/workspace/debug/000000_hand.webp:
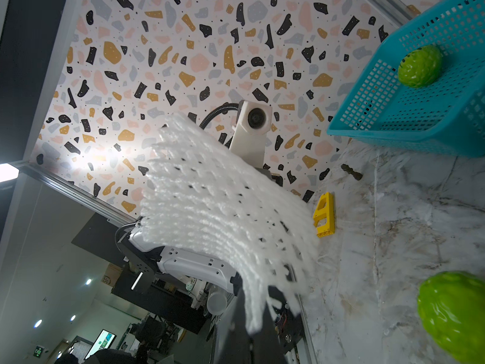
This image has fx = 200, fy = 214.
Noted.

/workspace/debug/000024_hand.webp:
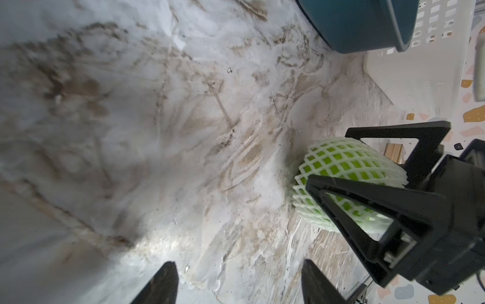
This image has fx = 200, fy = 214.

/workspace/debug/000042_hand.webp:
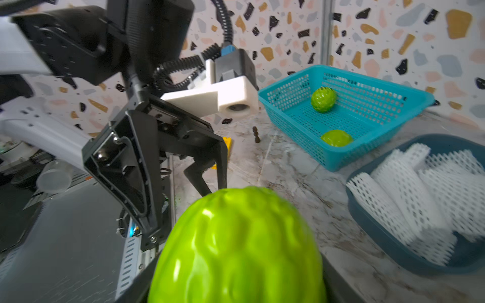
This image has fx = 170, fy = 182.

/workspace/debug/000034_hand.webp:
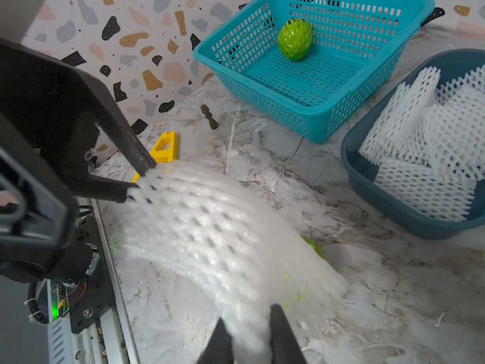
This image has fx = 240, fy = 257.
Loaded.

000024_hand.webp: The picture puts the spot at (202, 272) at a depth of 0.136 meters.
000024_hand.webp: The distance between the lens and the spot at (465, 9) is 0.207 meters.
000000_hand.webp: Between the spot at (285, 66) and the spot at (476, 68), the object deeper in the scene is the spot at (285, 66).
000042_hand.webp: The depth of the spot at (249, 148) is 0.541 meters.
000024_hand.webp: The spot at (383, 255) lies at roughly 0.129 meters from the camera.
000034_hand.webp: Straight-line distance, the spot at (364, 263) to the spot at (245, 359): 0.257 meters.
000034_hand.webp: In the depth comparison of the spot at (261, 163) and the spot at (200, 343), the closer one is the spot at (200, 343).
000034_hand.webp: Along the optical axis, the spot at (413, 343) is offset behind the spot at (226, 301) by 0.154 meters.
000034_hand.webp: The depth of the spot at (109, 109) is 0.132 meters.
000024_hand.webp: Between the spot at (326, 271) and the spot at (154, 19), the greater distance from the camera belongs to the spot at (326, 271).
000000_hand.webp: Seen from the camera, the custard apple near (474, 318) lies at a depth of 0.158 meters.
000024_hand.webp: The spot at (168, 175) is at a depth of 0.112 meters.
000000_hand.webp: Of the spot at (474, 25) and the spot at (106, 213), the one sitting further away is the spot at (106, 213).
